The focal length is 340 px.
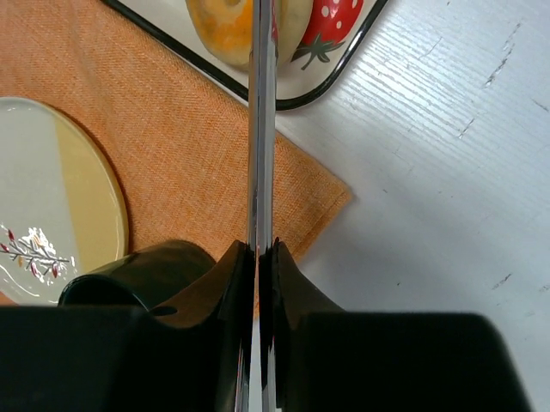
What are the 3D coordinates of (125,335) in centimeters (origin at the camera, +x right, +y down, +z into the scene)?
(-1.6, 1.3, 3.5)

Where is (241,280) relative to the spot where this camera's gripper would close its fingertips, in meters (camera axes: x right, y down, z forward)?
(-0.005, 0.006, -0.040)

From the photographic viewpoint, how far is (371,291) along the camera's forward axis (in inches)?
9.84

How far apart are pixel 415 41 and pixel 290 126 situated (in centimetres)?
9.3

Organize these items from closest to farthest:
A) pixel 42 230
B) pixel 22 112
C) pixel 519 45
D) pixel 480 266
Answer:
pixel 519 45 → pixel 480 266 → pixel 22 112 → pixel 42 230

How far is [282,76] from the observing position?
0.739 feet

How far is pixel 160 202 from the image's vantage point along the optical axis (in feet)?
0.90

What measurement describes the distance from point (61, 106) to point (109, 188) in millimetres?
81

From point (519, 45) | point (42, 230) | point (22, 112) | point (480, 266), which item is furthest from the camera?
point (42, 230)

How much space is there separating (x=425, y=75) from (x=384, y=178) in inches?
2.65

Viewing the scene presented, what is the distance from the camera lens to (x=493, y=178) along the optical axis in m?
0.21

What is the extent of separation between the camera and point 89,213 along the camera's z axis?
29.3 cm

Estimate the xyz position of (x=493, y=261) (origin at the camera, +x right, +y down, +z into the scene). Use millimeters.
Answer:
(145, 33, 220)

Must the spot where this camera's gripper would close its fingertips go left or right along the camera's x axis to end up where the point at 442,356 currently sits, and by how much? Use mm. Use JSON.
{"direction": "right", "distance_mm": 22}

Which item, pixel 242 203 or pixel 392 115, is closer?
pixel 392 115

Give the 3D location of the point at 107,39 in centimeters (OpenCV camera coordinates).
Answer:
(-12.2, -12.5, 24.2)

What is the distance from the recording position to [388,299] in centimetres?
24.8

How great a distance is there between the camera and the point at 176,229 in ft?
0.91

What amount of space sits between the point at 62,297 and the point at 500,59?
1.005ft

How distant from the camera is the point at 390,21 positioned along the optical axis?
20.3 centimetres

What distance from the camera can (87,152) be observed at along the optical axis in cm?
27.8

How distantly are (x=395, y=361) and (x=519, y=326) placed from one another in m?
0.26

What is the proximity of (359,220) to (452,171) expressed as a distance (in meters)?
0.07

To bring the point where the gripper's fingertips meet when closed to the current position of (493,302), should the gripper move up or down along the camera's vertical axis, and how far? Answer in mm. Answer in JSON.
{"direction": "down", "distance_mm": 46}

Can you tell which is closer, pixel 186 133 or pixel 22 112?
pixel 186 133

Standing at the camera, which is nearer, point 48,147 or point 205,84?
point 205,84

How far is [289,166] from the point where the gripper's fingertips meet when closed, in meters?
0.08
